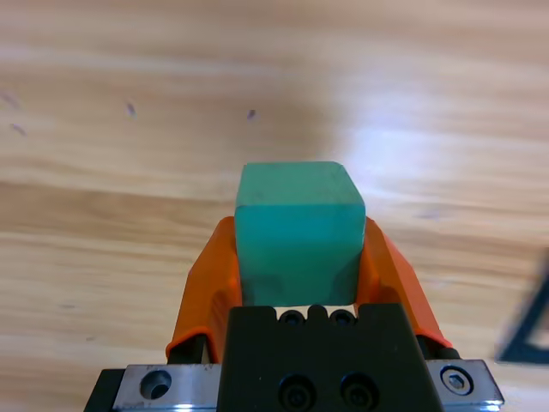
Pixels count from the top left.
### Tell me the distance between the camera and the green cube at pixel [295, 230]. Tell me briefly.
Looks like 0.107 m.

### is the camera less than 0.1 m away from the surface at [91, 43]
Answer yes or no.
No

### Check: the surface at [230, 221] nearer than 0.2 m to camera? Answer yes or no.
Yes

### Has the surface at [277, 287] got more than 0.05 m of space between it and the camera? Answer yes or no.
Yes

